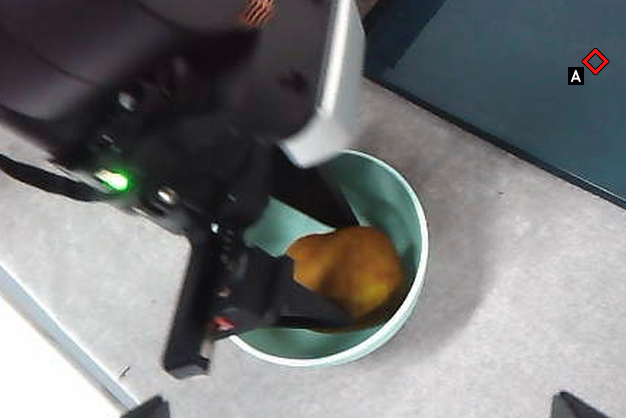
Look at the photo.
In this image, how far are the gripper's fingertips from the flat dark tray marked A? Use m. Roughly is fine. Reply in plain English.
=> The flat dark tray marked A lies roughly 0.33 meters from the fingertips.
